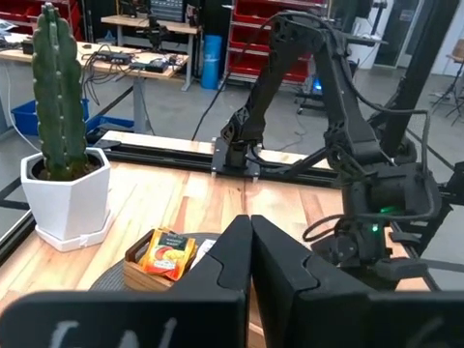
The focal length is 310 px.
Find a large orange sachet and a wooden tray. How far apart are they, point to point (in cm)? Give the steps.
Large orange sachet: pixel (169, 251), depth ≈ 47.3 cm
Wooden tray: pixel (141, 281), depth ≈ 46.0 cm
Gap in the image plane ≈ 5.7 cm
Depth gap = 47.3 − 46.0 = 1.3 cm
Distance = √(gap in the image plane² + depth gap²) = √(5.7² + 1.3²) = 5.8 cm
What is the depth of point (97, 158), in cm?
55.7
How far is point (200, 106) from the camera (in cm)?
387.7
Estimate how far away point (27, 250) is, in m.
0.524
